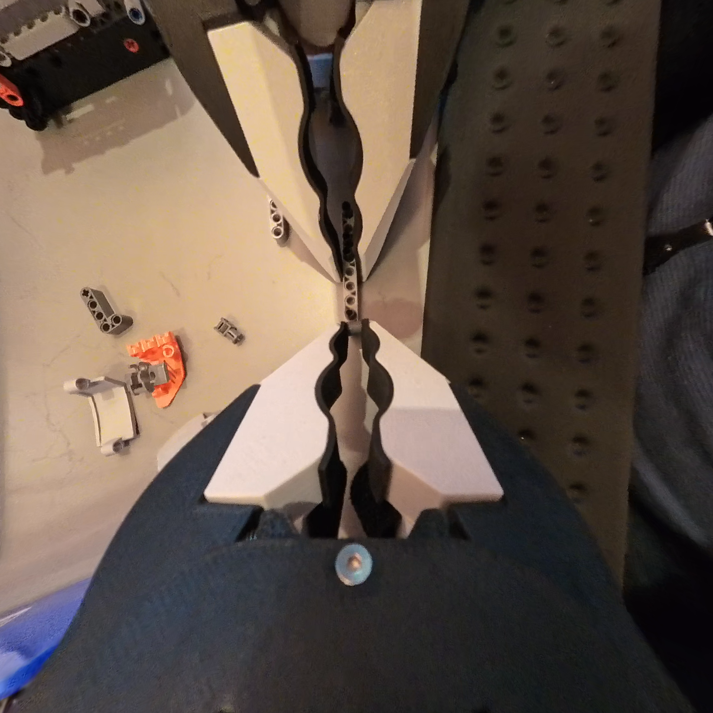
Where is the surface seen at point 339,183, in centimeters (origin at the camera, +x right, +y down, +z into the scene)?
(-1.0, -10.0, 17.3)

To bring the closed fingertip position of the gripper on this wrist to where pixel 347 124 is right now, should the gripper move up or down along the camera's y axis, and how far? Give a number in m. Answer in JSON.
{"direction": "up", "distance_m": 0.119}

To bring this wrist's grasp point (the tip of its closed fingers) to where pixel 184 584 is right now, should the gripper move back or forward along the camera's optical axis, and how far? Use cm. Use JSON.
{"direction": "back", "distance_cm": 10.5}

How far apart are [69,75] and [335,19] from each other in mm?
183

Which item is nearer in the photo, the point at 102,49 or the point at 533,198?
the point at 533,198

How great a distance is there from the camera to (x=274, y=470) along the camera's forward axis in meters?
0.07

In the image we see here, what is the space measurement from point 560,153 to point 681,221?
0.08 meters

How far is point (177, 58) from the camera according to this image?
0.308 ft

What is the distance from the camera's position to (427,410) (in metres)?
0.08

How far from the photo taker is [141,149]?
185mm

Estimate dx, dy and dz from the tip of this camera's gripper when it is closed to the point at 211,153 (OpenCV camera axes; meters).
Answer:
(-0.088, -0.107, 0.029)

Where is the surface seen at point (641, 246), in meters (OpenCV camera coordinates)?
(0.132, -0.051, 0.139)

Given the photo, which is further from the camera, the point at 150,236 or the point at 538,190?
the point at 150,236

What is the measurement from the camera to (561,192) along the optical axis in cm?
14.2

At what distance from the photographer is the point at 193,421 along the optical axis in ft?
0.57

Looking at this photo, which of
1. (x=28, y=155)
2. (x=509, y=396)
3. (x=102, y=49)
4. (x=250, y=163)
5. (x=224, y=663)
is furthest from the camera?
(x=28, y=155)

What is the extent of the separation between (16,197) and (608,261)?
345mm

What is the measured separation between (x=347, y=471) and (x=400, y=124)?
0.16 meters

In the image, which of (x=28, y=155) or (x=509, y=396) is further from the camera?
(x=28, y=155)

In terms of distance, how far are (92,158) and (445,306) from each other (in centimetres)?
23.6

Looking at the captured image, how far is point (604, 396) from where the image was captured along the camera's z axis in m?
0.14

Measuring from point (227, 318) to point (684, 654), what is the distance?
1.113ft

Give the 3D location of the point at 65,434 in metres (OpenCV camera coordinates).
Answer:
(-0.179, 0.048, 0.184)

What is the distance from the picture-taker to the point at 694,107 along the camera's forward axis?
181mm

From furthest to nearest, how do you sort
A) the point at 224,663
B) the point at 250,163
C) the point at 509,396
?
the point at 509,396 > the point at 250,163 > the point at 224,663

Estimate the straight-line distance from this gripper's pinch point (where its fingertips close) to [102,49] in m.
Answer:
0.21

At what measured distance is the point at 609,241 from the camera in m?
0.14
